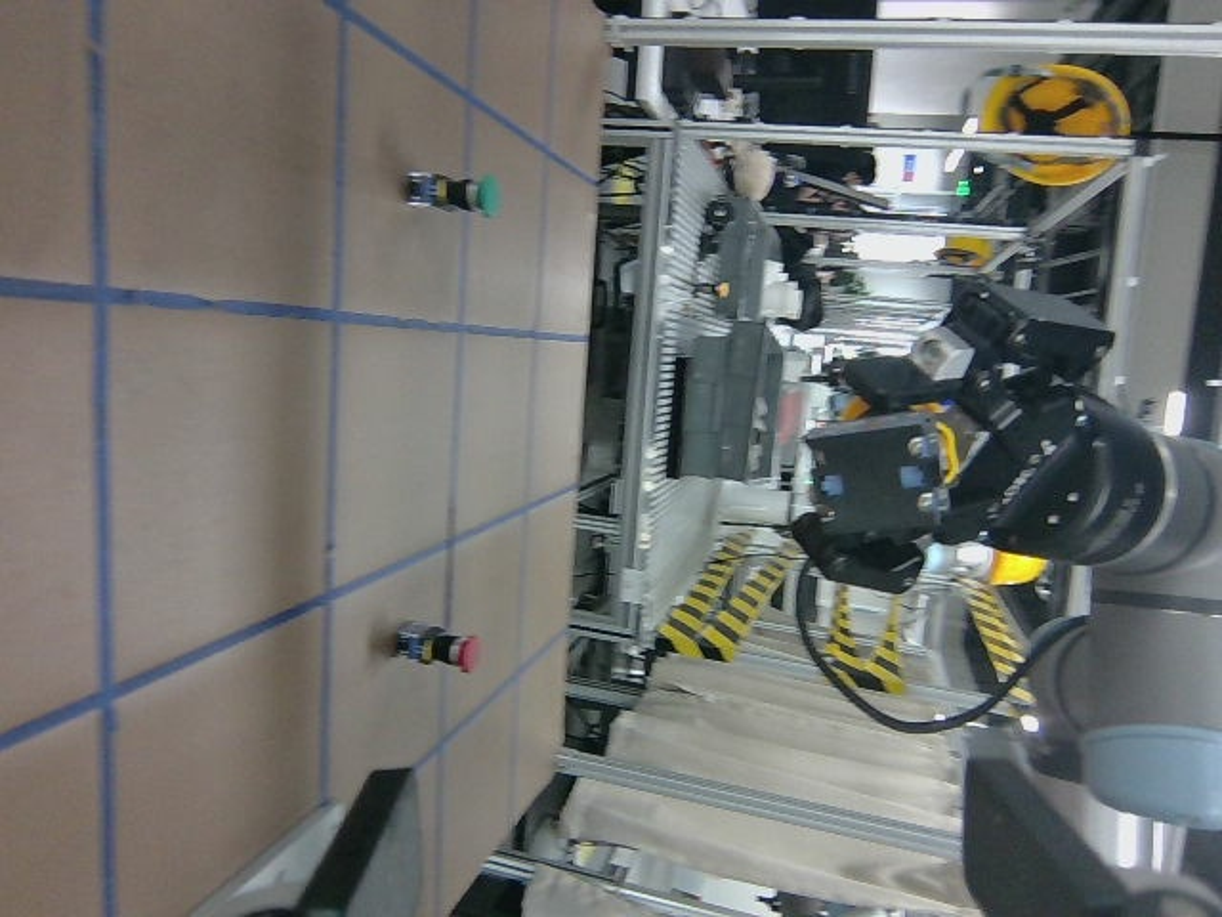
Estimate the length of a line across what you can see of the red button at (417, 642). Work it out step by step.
True size ≈ 9.2 cm
Edges: (387, 636), (473, 655)
Size in pixels = √((473 - 387)² + (655 - 636)²) = 88 px
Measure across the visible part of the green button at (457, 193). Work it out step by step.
True size ≈ 8.7 cm
Edges: (403, 189), (496, 196)
Size in pixels = √((496 - 403)² + (196 - 189)²) = 93 px
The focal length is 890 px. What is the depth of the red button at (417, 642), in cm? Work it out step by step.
Distance from the camera = focal length × true size / size in pixels = 890 × 9.2 / 88 = 93.0 cm
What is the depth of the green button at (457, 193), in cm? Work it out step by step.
Distance from the camera = focal length × true size / size in pixels = 890 × 8.7 / 93 = 83.3 cm
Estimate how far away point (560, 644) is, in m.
1.48
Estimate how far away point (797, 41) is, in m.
1.20
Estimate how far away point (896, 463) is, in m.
0.36
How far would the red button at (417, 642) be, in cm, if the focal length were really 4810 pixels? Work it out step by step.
Distance from the camera = focal length × true size / size in pixels = 4810 × 9.2 / 88 = 502.9 cm
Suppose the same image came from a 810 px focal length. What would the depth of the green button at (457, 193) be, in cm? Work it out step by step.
Distance from the camera = focal length × true size / size in pixels = 810 × 8.7 / 93 = 75.8 cm
